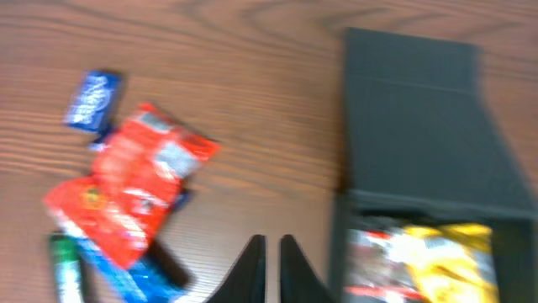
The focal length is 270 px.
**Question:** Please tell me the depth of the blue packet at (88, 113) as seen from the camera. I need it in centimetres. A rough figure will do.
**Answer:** Around 33cm

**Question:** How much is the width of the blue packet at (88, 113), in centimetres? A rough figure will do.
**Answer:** Around 4cm

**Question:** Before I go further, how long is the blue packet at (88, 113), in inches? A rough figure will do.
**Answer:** Around 3in

